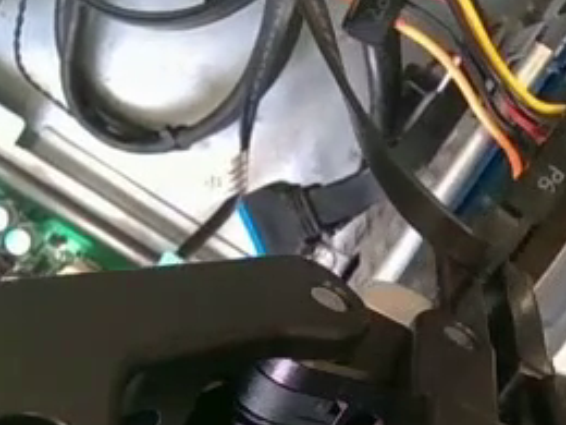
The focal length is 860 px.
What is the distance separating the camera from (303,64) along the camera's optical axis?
0.316m

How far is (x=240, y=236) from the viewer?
32.7 centimetres

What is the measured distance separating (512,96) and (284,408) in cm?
8.3

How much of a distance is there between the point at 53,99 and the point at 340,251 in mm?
125

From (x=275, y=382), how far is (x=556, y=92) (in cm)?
9.0

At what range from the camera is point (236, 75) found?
1.039 feet

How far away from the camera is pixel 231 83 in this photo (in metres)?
0.318

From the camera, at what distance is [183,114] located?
32.2cm

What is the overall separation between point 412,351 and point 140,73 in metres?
0.224

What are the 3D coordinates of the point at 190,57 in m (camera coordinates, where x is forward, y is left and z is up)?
(0.318, 0.031, 0.053)

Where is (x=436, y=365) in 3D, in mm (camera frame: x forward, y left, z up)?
(115, -21, -21)

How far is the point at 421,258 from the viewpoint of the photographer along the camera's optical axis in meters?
0.172

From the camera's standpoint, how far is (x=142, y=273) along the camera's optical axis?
10.0 centimetres

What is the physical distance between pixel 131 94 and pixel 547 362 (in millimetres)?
221

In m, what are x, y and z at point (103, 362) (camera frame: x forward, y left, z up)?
(0.083, 0.016, -0.014)

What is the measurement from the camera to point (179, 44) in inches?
12.52

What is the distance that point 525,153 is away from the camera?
0.553ft

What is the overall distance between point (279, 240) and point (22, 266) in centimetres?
10.5
